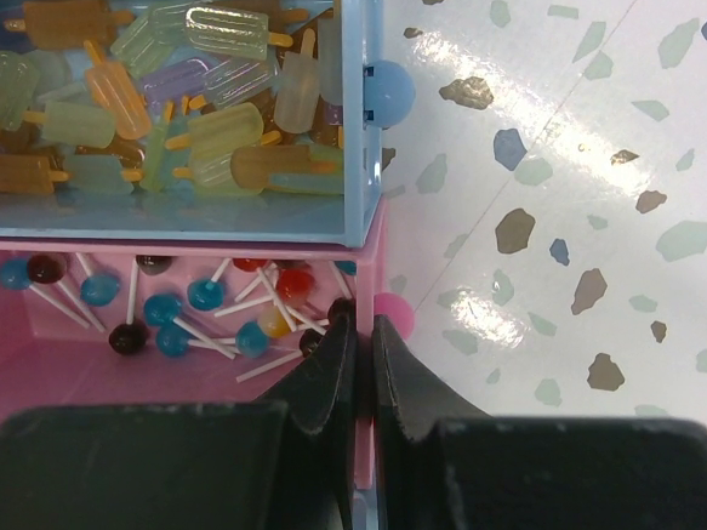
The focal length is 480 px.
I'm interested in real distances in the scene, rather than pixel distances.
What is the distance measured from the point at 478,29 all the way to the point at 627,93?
0.193ft

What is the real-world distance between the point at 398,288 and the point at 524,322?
5.6 centimetres

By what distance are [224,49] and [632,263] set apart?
0.17 meters

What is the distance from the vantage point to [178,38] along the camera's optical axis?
0.555 ft

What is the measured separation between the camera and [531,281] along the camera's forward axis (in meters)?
0.19

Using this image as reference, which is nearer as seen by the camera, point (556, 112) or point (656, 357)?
point (556, 112)

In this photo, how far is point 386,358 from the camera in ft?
0.34

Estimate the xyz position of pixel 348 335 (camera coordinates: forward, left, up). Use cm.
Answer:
(12.2, 0.1, -1.8)

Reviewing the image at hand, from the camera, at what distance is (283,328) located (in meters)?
0.20

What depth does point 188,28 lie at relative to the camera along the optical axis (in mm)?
166

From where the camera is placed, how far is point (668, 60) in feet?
0.54

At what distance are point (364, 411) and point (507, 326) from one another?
0.10 metres

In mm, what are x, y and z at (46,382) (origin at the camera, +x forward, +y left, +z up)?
(195, 124, -48)

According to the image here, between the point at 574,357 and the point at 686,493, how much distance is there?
19.1cm

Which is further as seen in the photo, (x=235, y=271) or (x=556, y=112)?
(x=235, y=271)

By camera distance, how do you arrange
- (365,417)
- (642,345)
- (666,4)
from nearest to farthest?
(365,417), (666,4), (642,345)

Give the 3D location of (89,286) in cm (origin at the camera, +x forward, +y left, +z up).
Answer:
(20.5, 11.2, -0.9)

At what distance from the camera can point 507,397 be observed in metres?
0.21

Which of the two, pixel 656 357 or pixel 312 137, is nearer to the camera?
pixel 312 137

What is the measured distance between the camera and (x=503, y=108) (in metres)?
0.17

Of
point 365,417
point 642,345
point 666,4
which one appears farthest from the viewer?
point 642,345

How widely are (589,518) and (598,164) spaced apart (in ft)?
0.58

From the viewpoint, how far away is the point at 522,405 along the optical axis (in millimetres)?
213
